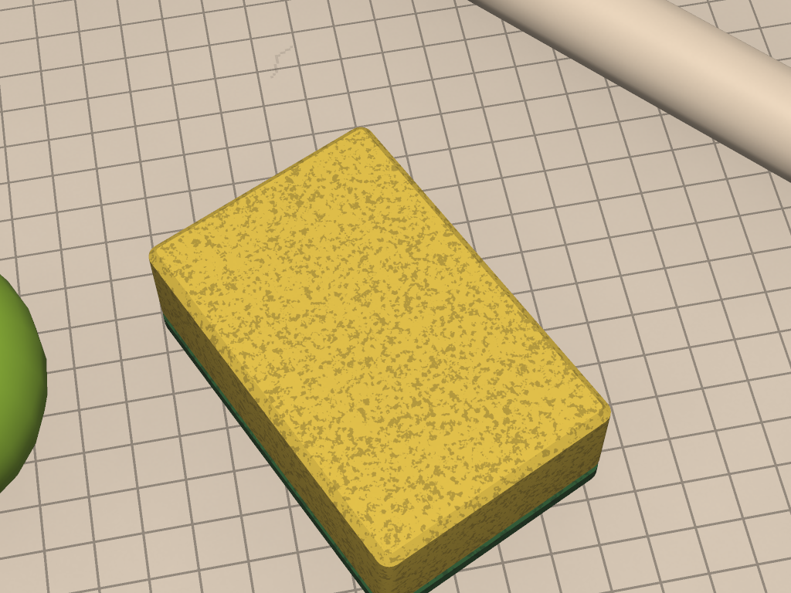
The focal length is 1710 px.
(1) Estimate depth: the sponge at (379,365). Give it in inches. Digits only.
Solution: 14.5
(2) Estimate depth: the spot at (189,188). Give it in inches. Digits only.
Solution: 17.0
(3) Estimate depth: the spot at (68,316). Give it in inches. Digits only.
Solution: 16.3
